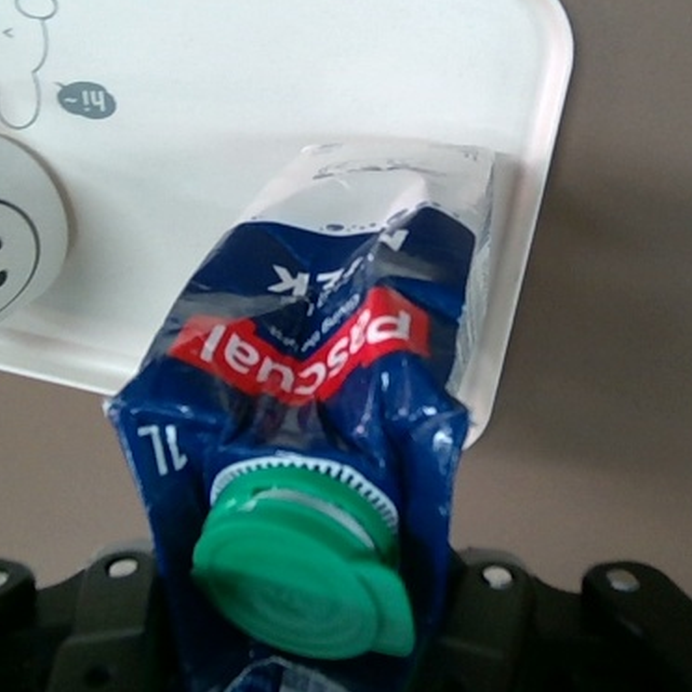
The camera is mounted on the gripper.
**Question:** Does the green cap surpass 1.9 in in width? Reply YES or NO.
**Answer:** NO

